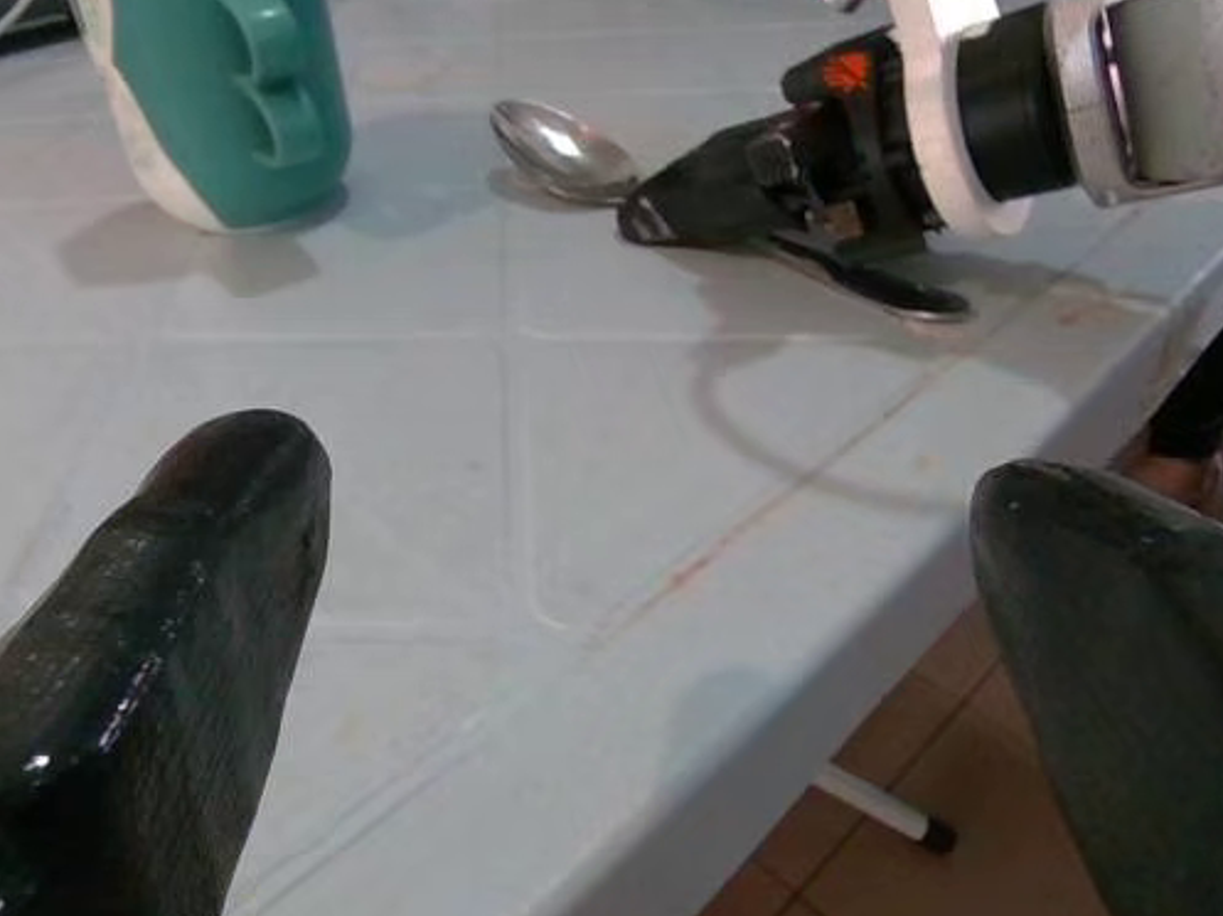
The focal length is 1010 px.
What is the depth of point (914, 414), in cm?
24.2
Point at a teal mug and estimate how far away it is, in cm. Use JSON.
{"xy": [203, 8], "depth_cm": 29.3}
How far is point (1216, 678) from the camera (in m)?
0.065
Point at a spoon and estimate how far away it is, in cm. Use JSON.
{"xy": [567, 161], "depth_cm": 35.5}
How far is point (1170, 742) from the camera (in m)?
0.070
